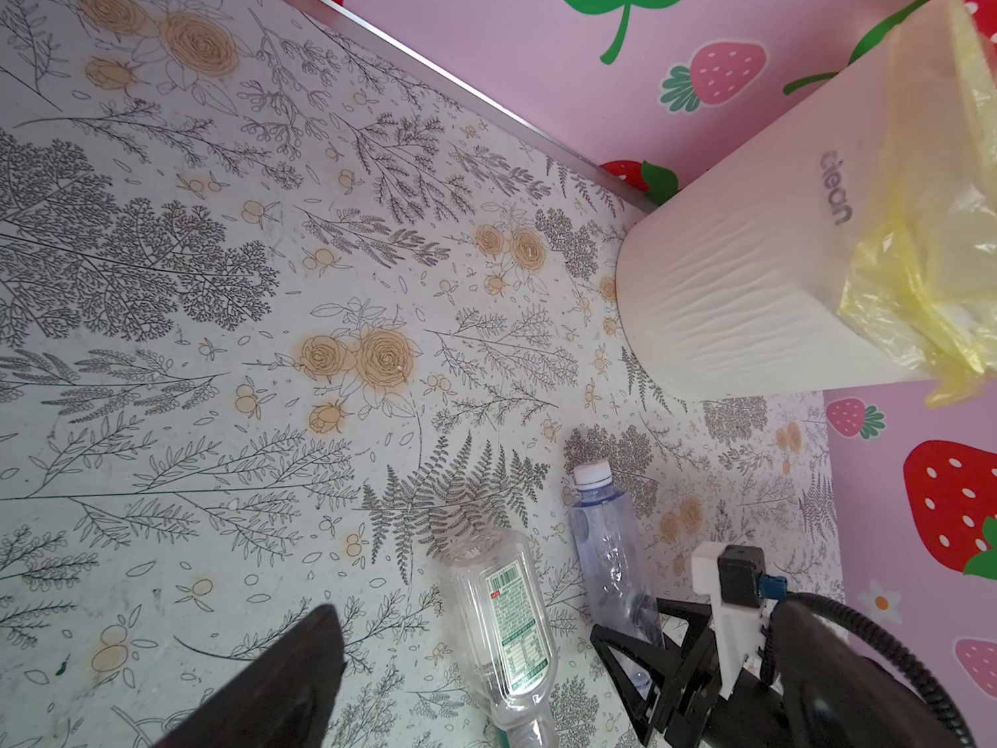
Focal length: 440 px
Question: Distance and direction, both horizontal and vertical, from the gripper's aim to the green-white label? Round it. Reply in plain English.
Answer: Getting the TCP in line with the green-white label takes 1 in left and 8 in down.

Question: the depth at the bottle seen at column 600, row 513? Round it. Reply in plain English.
Answer: Relative to the camera, the bottle seen at column 600, row 513 sits at a depth of 15 in.

Question: Looking at this frame, how far are the fingertips from the white cap seen at column 591, row 475? Round it. Reply in plain English.
Answer: From the fingertips, the distance to the white cap seen at column 591, row 475 comes to 12 in.

Question: Based on this wrist cam shot, is the bottle seen at column 600, row 513 left of where the TCP is now? Answer yes or no.
Answer: No

